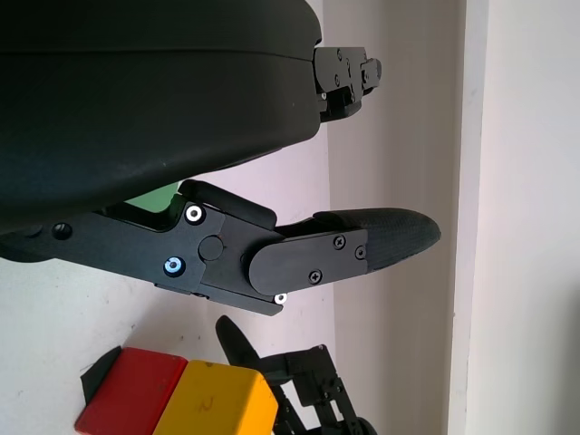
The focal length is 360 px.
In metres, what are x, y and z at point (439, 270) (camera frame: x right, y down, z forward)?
(0.264, 0.099, 0.620)

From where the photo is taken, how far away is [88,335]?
19.5 cm

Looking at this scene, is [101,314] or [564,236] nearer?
[101,314]

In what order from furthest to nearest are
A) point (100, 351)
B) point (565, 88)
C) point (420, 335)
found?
point (420, 335), point (565, 88), point (100, 351)

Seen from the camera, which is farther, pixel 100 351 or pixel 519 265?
pixel 519 265

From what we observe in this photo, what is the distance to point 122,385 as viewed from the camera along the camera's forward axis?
199 millimetres

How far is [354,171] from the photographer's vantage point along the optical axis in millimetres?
626

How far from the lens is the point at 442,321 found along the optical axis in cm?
63.9

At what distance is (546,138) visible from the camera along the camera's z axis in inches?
21.55

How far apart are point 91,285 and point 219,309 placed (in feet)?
0.434

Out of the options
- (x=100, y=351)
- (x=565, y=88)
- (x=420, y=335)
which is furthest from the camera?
(x=420, y=335)

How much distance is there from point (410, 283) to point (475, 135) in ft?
0.895

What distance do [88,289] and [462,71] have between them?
0.561 meters

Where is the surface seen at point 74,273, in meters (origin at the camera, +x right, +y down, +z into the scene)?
(-0.114, 0.031, 0.188)

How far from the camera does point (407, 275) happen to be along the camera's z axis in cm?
63.8

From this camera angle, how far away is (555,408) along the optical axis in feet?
2.146

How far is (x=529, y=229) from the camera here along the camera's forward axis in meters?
0.588

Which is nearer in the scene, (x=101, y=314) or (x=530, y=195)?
(x=101, y=314)

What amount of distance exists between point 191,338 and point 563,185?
59.9 centimetres

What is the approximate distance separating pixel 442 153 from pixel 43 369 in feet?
1.886

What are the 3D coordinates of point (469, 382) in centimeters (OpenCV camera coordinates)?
(35.4, 33.0, 69.0)

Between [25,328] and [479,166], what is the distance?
23.45 inches

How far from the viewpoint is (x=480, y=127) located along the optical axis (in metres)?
0.546
